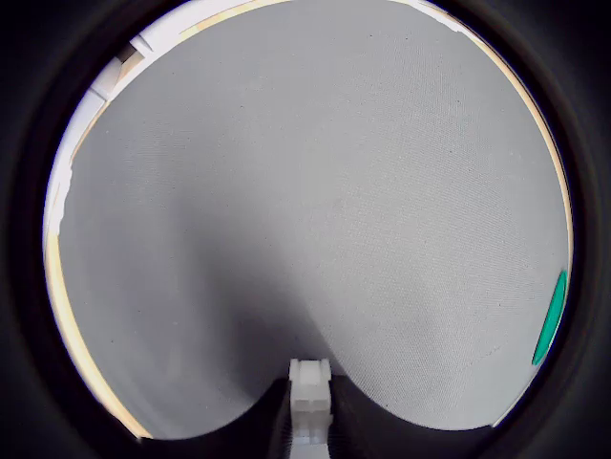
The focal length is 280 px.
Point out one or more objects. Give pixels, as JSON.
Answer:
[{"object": "white terminal", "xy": [310, 390]}]

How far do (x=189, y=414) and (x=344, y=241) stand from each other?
0.330 feet

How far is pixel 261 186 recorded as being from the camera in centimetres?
7.9

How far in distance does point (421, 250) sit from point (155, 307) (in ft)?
0.30

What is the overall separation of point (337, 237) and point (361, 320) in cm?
2.6

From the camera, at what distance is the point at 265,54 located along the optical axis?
0.268 ft

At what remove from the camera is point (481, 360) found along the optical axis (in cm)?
7.4

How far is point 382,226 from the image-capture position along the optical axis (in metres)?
0.08

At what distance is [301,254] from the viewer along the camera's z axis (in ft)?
0.25

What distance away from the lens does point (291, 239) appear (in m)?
0.08

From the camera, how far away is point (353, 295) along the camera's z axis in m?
0.08

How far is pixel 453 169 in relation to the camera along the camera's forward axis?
0.08 meters

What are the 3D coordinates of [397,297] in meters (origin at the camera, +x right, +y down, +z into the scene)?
(0.027, 0.018, 0.076)

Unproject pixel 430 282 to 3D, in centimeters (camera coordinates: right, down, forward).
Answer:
(3.8, 1.4, 7.6)

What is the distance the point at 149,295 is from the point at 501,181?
0.478 ft
